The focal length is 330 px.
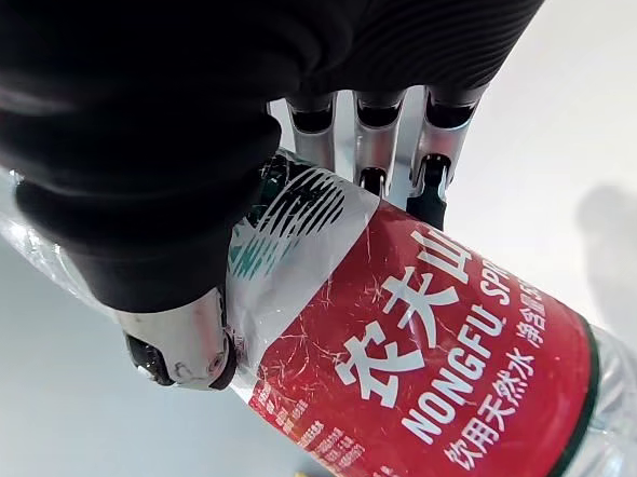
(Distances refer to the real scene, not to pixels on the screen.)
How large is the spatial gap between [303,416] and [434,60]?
0.087 meters

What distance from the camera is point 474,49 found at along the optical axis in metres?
0.069

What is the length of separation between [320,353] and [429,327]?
2.7cm

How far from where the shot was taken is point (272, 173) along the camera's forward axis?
92 mm

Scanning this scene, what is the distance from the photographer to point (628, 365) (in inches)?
3.29

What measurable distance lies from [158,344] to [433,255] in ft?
0.228

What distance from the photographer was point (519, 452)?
7.6cm

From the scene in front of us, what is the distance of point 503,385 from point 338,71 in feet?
0.278

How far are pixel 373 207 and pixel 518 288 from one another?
0.046 meters

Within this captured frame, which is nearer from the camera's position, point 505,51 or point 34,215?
point 34,215

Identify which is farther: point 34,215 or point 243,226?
point 243,226

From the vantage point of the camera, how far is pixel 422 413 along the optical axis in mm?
76

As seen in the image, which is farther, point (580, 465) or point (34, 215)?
point (580, 465)

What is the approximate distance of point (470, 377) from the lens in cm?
7.9

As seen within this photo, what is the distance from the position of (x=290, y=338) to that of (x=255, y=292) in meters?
0.015

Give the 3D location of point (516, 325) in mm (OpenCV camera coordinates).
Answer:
(51, 22, 83)

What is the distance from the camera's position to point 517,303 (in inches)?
3.38

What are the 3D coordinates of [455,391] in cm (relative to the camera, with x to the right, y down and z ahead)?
(3.3, 3.7, 7.8)

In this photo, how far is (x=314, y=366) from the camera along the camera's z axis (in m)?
0.079

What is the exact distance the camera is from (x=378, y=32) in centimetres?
6.4

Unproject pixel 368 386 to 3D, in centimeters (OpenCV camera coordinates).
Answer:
(1.2, 3.6, 7.7)
